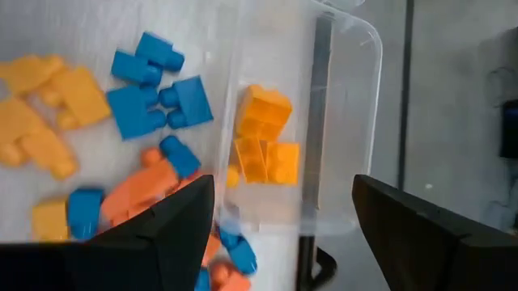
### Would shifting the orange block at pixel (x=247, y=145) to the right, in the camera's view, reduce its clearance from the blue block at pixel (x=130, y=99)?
no

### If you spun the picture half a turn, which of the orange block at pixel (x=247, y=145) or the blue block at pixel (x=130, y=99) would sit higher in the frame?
the orange block

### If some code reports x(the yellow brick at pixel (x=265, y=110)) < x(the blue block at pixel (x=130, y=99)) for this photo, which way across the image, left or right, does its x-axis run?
left

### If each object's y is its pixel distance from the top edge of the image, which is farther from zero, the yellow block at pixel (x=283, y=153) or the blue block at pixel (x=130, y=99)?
the yellow block

